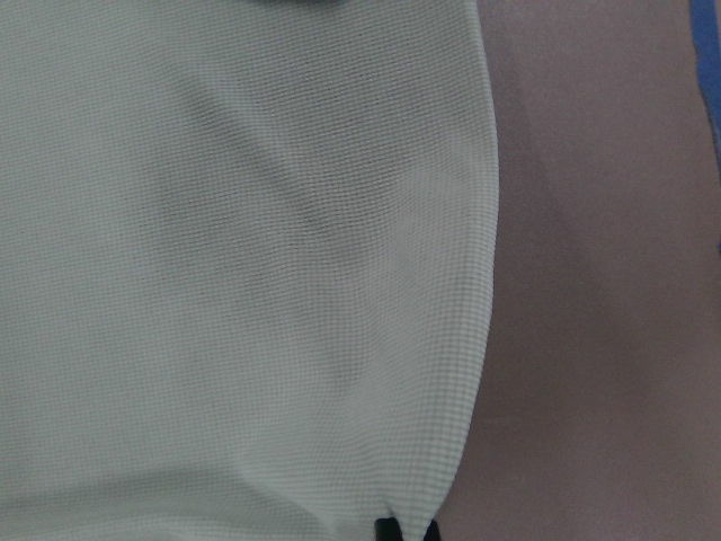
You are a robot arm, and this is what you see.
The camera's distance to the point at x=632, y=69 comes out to 21.0cm.
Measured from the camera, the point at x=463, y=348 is 17.4cm away.
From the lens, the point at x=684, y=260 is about 20.6cm away.
